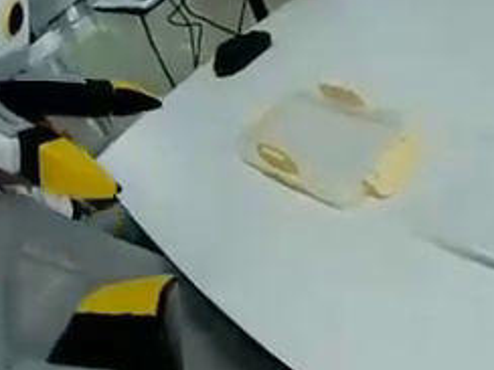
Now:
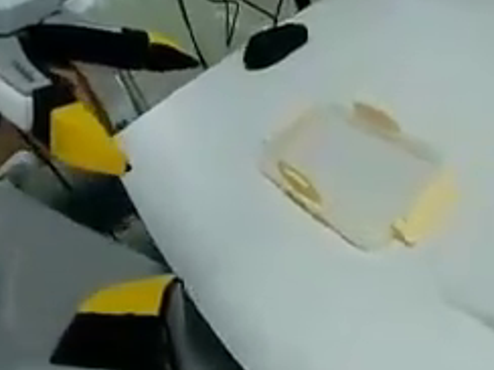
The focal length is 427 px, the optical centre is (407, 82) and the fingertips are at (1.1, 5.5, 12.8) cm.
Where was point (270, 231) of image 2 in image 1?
[251, 207]
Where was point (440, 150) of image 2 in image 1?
[405, 115]
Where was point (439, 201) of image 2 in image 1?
[409, 158]
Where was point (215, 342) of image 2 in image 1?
[213, 311]
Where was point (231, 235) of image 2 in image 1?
[218, 216]
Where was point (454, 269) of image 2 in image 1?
[428, 214]
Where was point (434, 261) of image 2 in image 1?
[408, 210]
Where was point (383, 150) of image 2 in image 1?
[351, 124]
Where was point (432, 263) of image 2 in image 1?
[406, 212]
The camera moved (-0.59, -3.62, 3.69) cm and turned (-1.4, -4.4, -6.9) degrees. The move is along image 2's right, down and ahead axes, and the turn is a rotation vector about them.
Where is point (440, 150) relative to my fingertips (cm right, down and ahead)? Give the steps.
In image 1: (405, 115)
Lens distortion: small
With the camera's turn undone = (405, 115) rotated by (1.4, 4.4, 6.9) degrees = (434, 106)
Parallax in y = 106 - 150 = -44 px
Pixels from centre = 106 - 82 = 24 px
Depth = (focal length * move down - pixels from centre * move ahead) / parallax = (427 * (-3.62) - 24 * 3.69) / (-44) = (-1545.74 - 88.56) / (-44) = -1634.3 / (-44) = 37.1 cm
Right of the camera = (x - centre x) * depth / focal length = (440 - 407) * 37.1 / 427 = 2.9 cm
Down from the camera = (y - centre y) * depth / focal length = (150 - 82) * 37.1 / 427 = 5.9 cm
From the fingertips = (right, down, depth) - fingertips = (2.9, 5.9, 37.1) - (1.1, 5.5, 12.8) = (1.8, 0.4, 24.3) cm
Between the fingers? no
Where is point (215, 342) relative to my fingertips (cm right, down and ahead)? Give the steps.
In image 1: (213, 311)
Lens distortion: too large to triangulate
Depth by eye ~ 25.4 cm
Right of the camera ~ -14.4 cm
Down from the camera ~ 19.6 cm
From the fingertips = (right, down, depth) - fingertips = (-14.4, 19.6, 25.4) - (1.1, 5.5, 12.8) = (-15.5, 14.1, 12.6) cm
Between the fingers? no
